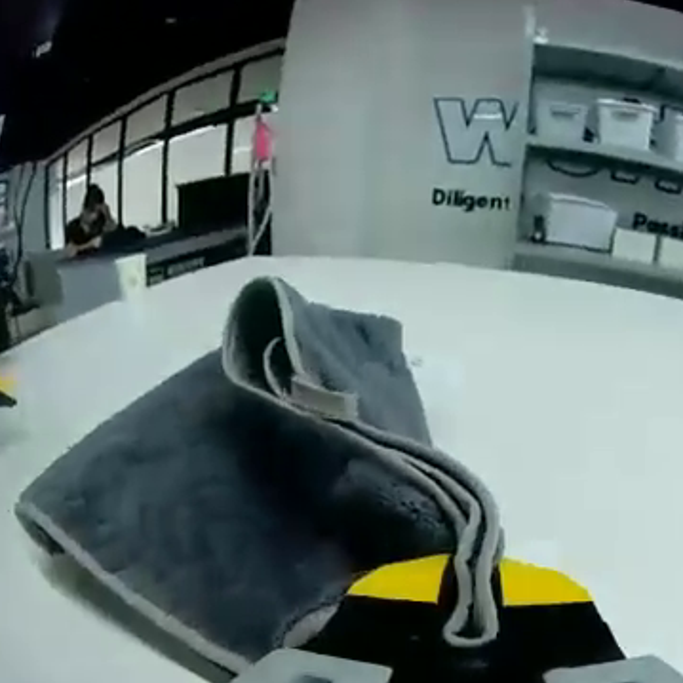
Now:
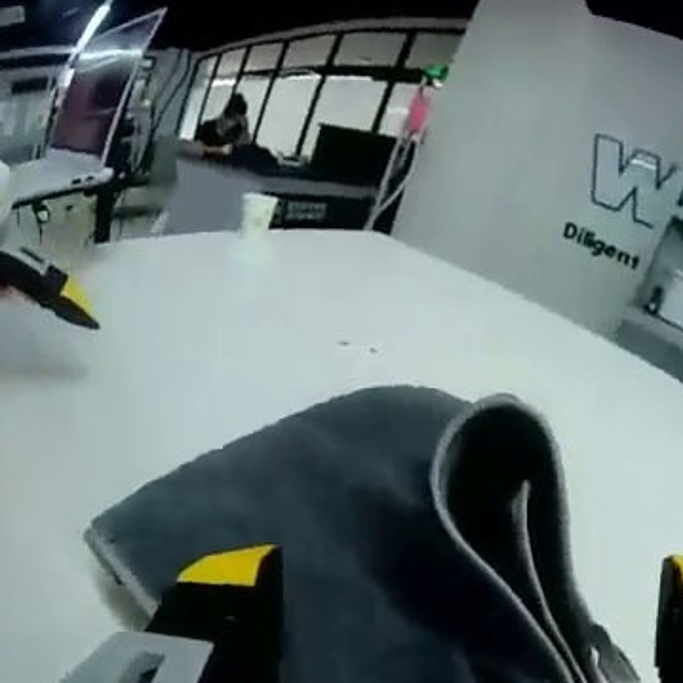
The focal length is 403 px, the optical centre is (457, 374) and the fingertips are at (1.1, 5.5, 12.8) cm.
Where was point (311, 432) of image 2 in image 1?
[181, 383]
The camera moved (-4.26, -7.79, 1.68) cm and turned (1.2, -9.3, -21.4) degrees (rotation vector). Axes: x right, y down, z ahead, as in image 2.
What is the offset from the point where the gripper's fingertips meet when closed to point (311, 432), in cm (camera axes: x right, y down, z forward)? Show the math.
In image 1: (181, 383)
Lens distortion: too large to triangulate
Estimated depth ≈ 21.3 cm
Right of the camera ≈ -8.2 cm
Down from the camera ≈ 3.2 cm
From the fingertips = (right, down, depth) − fingertips = (-8.2, 3.2, 21.3) − (1.1, 5.5, 12.8) = (-9.3, -2.3, 8.5) cm
Between the fingers? no
